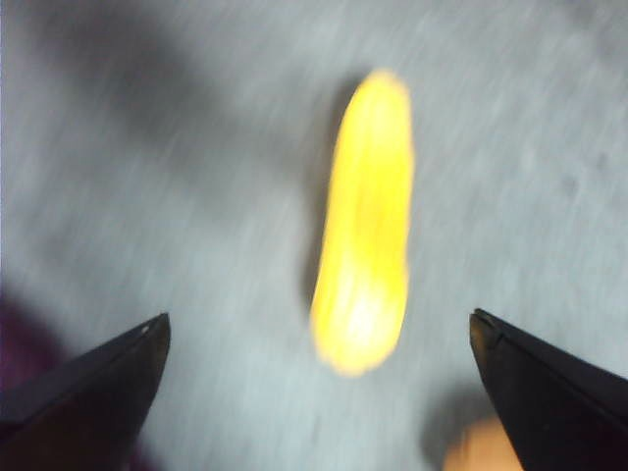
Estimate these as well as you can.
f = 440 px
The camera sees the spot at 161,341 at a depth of twelve centimetres.
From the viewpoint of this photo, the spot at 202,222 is twenty-four centimetres away.
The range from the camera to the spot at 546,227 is twenty-six centimetres.
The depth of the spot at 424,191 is twenty-five centimetres.
